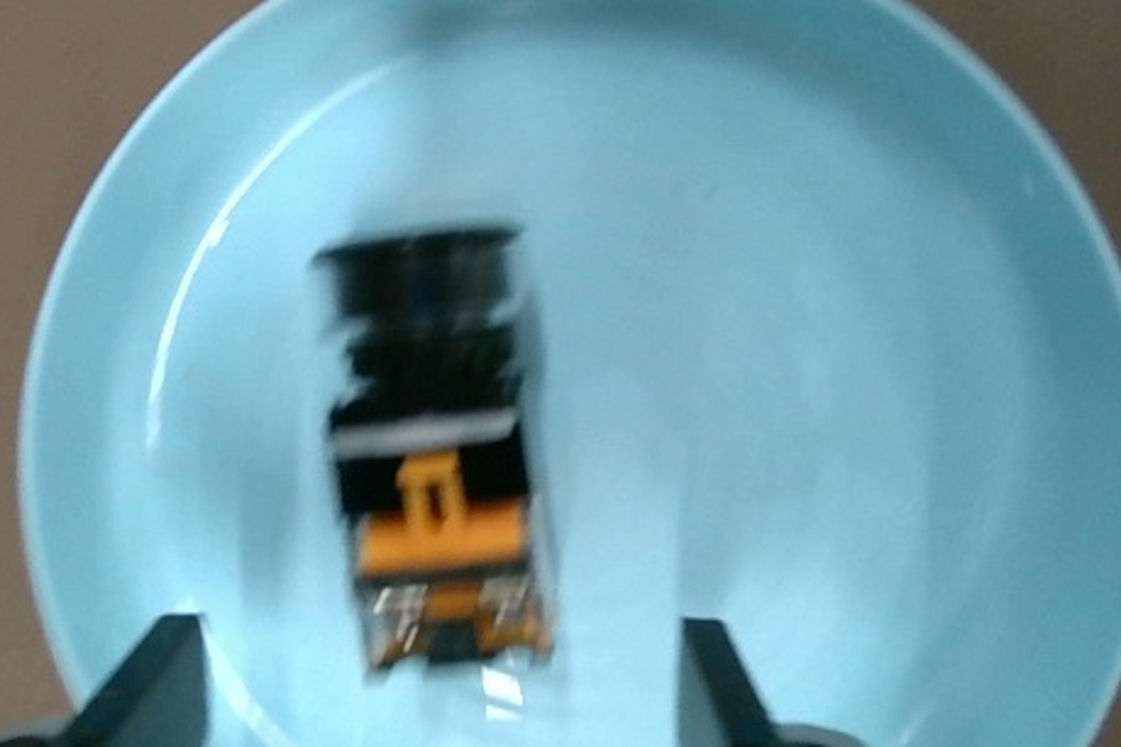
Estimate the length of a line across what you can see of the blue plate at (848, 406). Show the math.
Real span ≈ 18.1 cm
Edge pixels: (29, 547), (1111, 255)
Apparent span = √((1111 - 29)² + (547 - 255)²) = 1121 px
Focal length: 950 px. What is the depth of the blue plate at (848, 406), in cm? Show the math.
Distance = focal length × real span / apparent span = 950 × 18.1 / 1121 = 15.3 cm
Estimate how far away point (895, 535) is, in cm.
16.1
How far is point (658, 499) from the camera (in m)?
0.162
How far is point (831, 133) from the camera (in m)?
0.155
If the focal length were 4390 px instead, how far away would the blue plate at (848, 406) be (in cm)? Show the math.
Distance = focal length × real span / apparent span = 4390 × 18.1 / 1121 = 70.9 cm
